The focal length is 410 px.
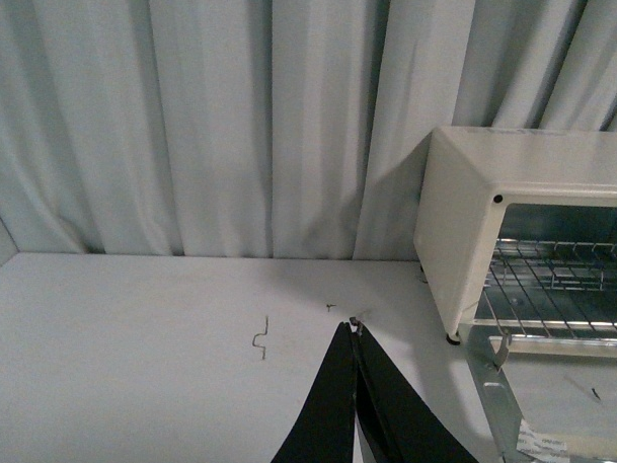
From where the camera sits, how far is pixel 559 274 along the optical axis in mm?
486

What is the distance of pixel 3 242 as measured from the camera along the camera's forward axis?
56.5cm

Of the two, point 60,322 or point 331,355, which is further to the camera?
point 60,322

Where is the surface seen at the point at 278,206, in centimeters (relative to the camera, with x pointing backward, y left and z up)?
(-55.2, 4.1, 3.4)

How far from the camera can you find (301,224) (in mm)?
569

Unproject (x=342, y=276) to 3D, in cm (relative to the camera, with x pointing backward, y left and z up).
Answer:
(-56.3, -4.8, -6.2)

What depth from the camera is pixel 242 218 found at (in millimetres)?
570

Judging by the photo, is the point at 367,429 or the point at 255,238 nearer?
the point at 367,429

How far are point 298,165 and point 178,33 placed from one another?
0.199m

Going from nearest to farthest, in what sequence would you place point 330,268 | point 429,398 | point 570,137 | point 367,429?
point 367,429 → point 429,398 → point 570,137 → point 330,268

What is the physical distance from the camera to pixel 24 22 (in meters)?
0.440

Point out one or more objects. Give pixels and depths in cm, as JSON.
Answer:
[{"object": "oven", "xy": [469, 216], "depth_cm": 38.0}]

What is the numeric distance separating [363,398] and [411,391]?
1.0 cm

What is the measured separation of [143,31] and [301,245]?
0.329 m

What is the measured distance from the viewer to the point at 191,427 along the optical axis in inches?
14.20

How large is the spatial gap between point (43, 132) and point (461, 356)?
567 mm

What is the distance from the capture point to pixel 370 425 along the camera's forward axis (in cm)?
7.5

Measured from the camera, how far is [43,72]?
1.536 feet
